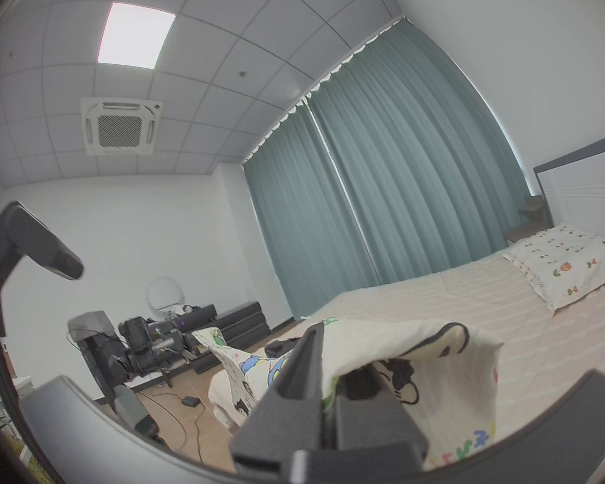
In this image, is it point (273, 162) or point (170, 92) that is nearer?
point (170, 92)

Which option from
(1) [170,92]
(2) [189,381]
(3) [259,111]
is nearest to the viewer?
(1) [170,92]

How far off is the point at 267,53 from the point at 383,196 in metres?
1.889

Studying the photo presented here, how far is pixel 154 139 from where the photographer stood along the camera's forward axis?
1.905 metres

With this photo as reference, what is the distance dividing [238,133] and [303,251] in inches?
77.04

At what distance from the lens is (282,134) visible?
250.7 cm

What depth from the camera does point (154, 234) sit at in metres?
2.385

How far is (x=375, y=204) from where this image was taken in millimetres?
1817

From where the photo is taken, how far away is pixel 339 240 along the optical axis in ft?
7.172

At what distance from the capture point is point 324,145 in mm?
2077

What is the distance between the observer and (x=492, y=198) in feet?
3.582

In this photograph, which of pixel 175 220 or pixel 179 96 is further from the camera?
pixel 175 220

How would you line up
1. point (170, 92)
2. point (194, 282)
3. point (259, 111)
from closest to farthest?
1. point (170, 92)
2. point (259, 111)
3. point (194, 282)

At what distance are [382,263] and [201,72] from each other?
2694 millimetres

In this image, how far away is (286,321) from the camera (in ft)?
9.637

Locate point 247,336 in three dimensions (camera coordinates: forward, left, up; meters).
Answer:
(2.480, 0.769, -1.290)

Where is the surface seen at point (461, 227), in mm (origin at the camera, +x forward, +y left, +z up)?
(1310, -1362, 103)

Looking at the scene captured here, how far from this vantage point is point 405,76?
128.5 centimetres

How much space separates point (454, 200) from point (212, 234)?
325.1cm

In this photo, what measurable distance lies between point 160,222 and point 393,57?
11.879ft

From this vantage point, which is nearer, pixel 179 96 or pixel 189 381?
pixel 179 96

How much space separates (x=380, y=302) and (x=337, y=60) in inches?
102.03

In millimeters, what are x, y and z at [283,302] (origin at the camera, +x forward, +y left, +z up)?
(3026, 309, -973)
